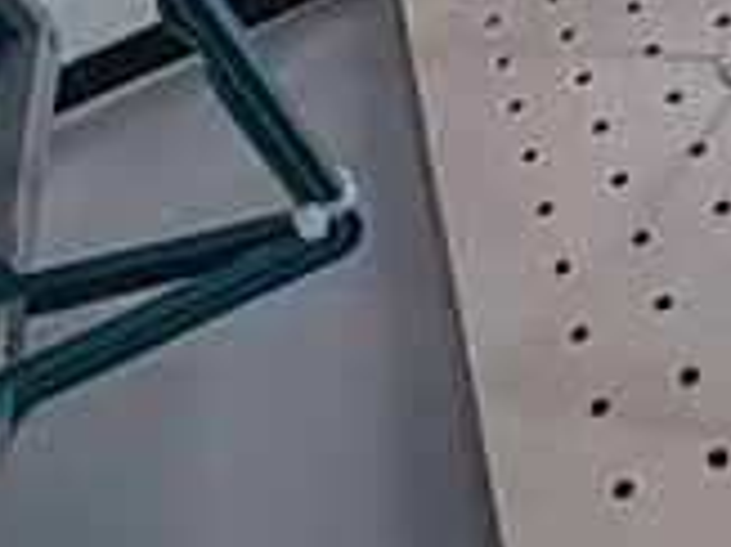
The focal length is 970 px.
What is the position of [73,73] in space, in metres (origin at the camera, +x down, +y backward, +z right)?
(-0.114, -0.579, -0.164)

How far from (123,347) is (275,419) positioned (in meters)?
0.137

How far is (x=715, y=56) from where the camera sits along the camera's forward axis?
1.170 feet

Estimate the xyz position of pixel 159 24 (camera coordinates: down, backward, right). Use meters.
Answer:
(-0.138, -0.561, -0.112)

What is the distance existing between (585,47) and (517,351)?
0.143 m

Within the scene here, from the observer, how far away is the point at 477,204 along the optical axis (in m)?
0.367

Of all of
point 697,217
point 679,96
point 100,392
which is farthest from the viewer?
point 100,392

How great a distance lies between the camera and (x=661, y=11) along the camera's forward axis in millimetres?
383

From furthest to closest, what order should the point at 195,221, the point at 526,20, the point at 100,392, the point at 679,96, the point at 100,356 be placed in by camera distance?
the point at 195,221 → the point at 100,392 → the point at 526,20 → the point at 679,96 → the point at 100,356

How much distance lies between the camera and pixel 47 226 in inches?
21.58

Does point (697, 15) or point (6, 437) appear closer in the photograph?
point (6, 437)

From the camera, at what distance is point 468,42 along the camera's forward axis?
427 millimetres

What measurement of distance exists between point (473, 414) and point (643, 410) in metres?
0.082

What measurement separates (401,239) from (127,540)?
0.547 feet

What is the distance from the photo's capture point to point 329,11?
1.779 ft

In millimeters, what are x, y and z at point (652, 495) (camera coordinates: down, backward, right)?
(64, -270, 83)

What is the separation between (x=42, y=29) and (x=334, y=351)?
0.163 m

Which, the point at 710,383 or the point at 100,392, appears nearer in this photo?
the point at 710,383

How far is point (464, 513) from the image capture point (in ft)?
1.095

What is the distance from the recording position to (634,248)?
0.323 meters

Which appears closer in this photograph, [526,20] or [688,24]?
[688,24]

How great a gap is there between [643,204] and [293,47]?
0.265m

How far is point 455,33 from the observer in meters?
0.434
